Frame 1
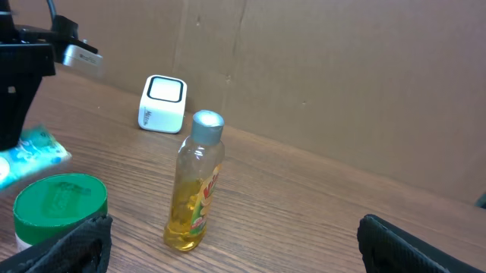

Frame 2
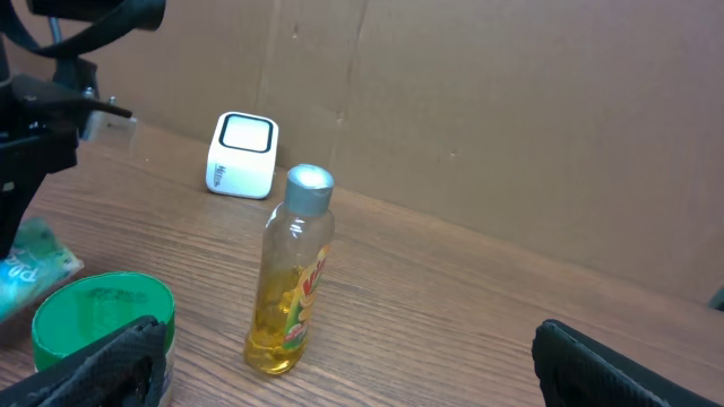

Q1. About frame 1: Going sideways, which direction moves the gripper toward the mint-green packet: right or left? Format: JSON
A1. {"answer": "left"}

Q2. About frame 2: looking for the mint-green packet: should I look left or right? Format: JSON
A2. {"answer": "left"}

